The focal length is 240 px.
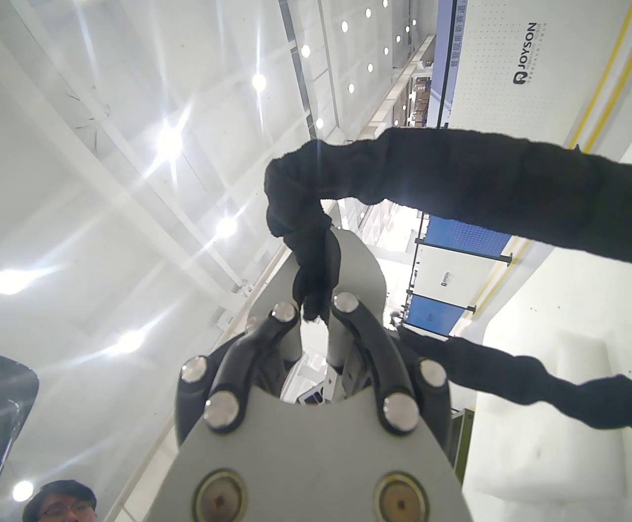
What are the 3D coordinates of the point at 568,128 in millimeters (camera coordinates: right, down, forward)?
(1976, -964, 1675)

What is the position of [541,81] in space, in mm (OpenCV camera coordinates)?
(1648, -1245, 1557)

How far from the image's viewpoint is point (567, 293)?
13.11 inches

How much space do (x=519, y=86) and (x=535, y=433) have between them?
2.364 metres

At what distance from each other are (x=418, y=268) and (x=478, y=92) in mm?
2341

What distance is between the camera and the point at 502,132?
191.4 centimetres

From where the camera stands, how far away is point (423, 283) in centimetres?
374.3

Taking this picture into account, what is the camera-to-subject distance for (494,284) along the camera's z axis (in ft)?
10.061

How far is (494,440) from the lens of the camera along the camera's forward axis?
1.295 feet

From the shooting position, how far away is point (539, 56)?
4.794 ft

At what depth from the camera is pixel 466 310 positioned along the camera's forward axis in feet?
12.175

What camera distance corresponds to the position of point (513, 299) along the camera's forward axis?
0.524 m

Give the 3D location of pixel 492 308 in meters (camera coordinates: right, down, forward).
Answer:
(2.284, 0.730, 2.965)

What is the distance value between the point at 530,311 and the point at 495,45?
6.983 ft

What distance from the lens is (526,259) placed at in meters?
2.322

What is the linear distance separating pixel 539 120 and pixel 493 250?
1449mm

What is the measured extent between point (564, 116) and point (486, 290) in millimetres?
2434
